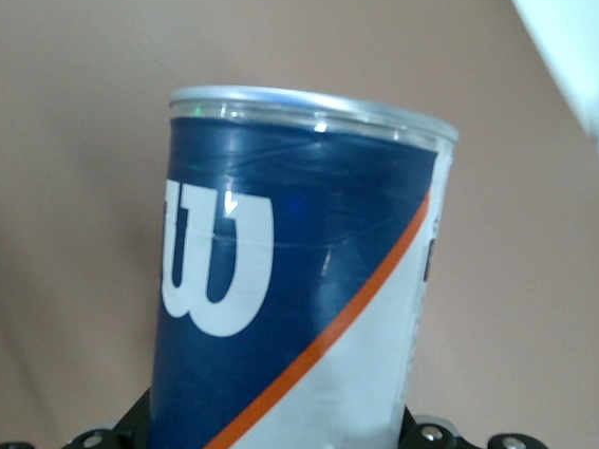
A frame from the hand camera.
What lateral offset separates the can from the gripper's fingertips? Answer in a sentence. I'd say 1.0 centimetres to the right.
